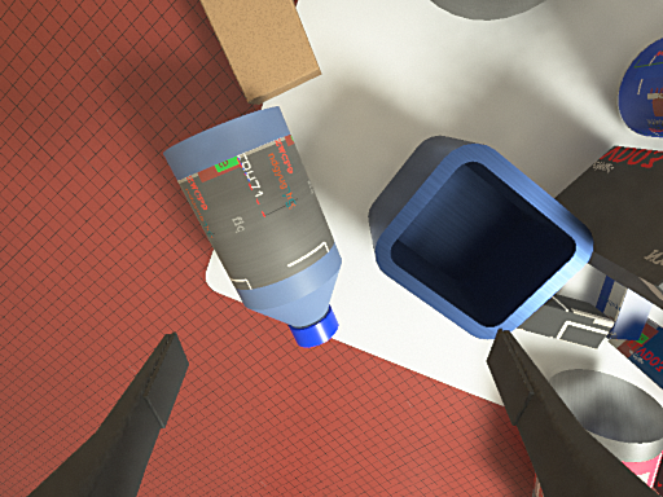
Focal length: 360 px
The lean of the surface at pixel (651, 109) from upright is 0°.
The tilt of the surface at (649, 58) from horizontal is 90°.
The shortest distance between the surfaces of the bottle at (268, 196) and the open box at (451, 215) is 2.1 cm.
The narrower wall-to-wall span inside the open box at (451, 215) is 6.1 cm.
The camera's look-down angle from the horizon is 69°.
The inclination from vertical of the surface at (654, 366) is 0°.
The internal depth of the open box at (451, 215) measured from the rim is 5.8 cm.
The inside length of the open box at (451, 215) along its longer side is 7.3 cm.
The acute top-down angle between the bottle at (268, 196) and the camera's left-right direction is 69°.
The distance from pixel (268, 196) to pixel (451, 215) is 11.9 cm.
